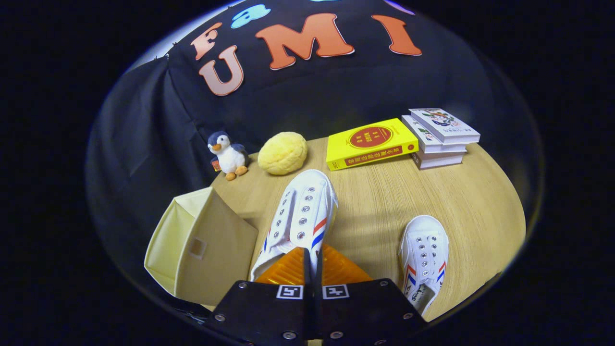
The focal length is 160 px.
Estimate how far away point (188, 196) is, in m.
0.265
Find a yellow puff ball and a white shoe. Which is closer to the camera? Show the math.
Yellow puff ball: pixel (282, 153), depth ≈ 44.9 cm
White shoe: pixel (300, 216), depth ≈ 15.4 cm
Compare the depths: 15.4 < 44.9
Answer: white shoe
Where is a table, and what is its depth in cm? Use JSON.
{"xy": [384, 202], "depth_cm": 31.6}
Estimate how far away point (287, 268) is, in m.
0.094
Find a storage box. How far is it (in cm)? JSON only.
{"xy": [202, 245], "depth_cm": 18.3}
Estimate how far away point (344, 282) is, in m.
0.077
